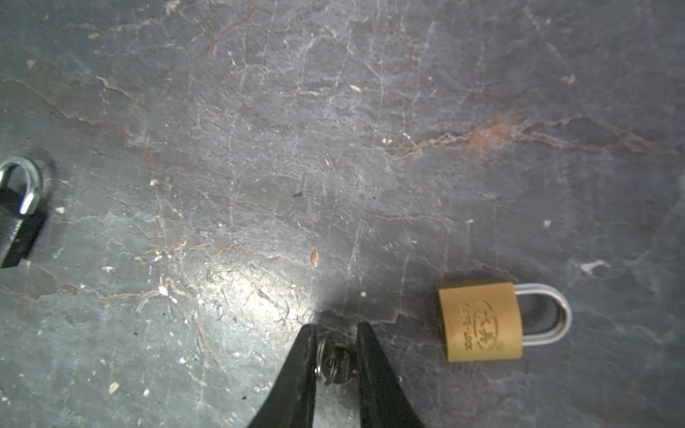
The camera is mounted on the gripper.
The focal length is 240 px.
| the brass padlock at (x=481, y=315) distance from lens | 3.2 in |
